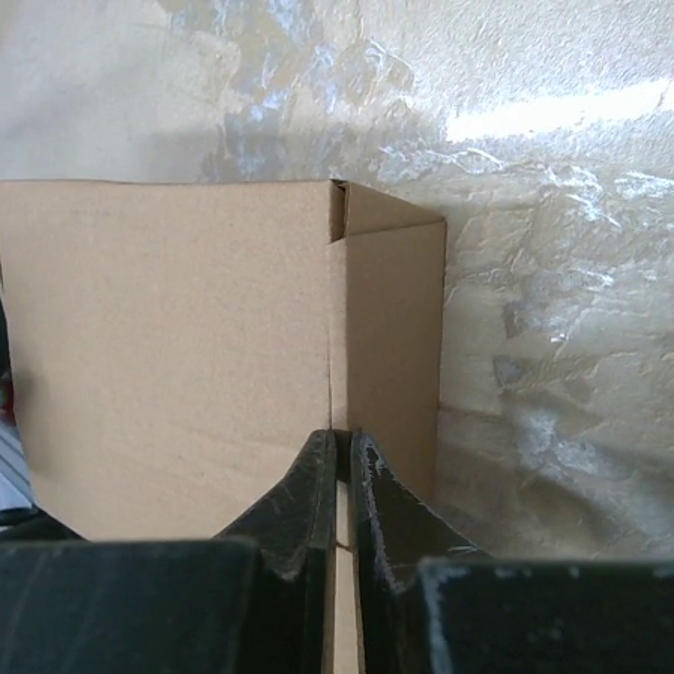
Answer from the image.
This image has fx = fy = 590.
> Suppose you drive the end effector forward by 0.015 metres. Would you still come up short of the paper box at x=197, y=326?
yes
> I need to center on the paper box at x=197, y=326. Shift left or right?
left
